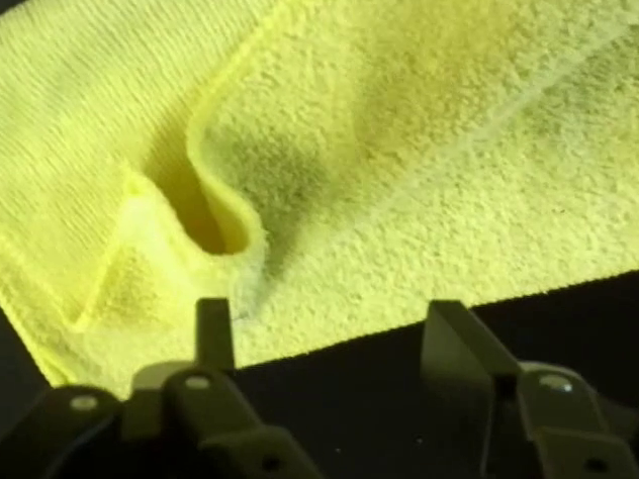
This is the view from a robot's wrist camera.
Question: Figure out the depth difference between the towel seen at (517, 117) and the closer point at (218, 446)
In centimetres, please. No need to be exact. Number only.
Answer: 12

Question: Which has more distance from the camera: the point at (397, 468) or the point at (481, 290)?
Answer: point at (397, 468)

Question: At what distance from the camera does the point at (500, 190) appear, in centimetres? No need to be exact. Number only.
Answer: 22

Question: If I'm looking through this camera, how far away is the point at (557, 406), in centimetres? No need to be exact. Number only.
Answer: 13

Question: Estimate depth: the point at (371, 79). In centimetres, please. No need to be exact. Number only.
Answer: 21

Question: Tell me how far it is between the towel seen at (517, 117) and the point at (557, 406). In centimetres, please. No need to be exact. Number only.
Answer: 11

